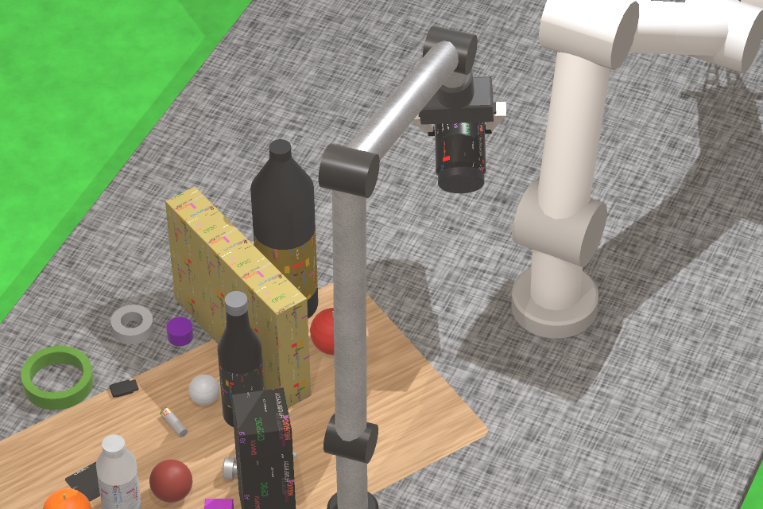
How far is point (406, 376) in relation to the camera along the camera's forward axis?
3435 mm

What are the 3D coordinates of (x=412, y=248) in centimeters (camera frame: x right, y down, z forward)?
(4.5, -0.9, 361.2)

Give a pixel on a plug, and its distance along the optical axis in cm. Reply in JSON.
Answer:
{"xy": [123, 388], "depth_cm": 341.3}

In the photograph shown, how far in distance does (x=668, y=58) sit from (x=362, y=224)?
47.08 inches

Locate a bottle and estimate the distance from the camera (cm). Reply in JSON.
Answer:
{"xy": [118, 475], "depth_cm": 318.8}

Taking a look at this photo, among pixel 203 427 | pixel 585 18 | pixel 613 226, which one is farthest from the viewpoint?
pixel 613 226

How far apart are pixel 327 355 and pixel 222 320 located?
16.0cm

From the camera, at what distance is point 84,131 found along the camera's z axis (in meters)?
4.951

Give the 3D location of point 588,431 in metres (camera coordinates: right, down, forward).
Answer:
(0.286, 0.245, 3.362)

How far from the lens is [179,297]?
11.565 ft

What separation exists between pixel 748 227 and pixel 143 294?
0.906m

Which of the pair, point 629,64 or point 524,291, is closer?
point 524,291

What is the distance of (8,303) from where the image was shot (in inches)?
181.78

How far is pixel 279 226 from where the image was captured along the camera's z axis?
3.361 meters

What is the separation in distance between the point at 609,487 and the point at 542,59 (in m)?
0.880

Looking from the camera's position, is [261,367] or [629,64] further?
[629,64]

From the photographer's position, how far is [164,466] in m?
3.250

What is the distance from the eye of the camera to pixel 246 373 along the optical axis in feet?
10.788

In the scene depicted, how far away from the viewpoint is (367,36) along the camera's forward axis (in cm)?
395.0
